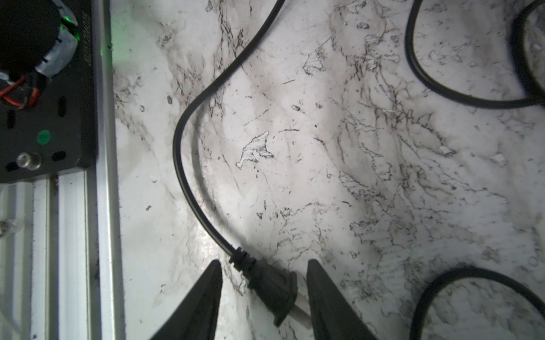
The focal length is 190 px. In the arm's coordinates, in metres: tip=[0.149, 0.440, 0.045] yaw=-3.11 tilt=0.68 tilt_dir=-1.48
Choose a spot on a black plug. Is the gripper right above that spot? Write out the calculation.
Black plug: pixel (273, 282)
Spot straight below the gripper: (268, 258)
Error right in the picture ≈ 0.004 m
Error up in the picture ≈ -0.007 m
Picture right, in the arm's axes = (cos(yaw), sin(yaw)) = (cos(-3.11), sin(-3.11)) = (-1.000, -0.032)
Picture up, in the arm's axes = (-sin(yaw), cos(yaw)) = (0.032, -1.000)
Move = error right * picture right + error up * picture up = 0.004 * (-1.000, -0.032) + (-0.007) * (0.032, -1.000) = (-0.004, 0.007) m
New position = tip + move = (0.149, 0.440) + (-0.004, 0.007) = (0.145, 0.447) m
Length of the move = sqrt((-0.004)^2 + 0.007^2) = 0.008 m
Lined up (within 0.02 m)? 0.008 < 0.02, so yes
